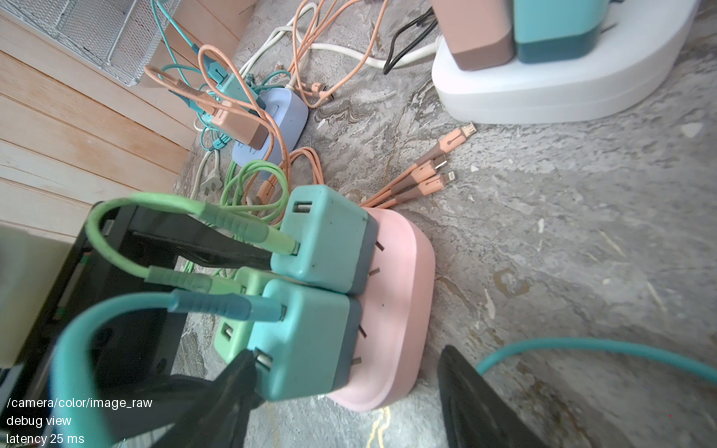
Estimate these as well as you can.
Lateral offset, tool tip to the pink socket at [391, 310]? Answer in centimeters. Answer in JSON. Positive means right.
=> {"right_cm": 2.5}
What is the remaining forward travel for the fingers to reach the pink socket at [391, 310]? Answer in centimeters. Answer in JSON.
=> {"result_cm": 2.4}
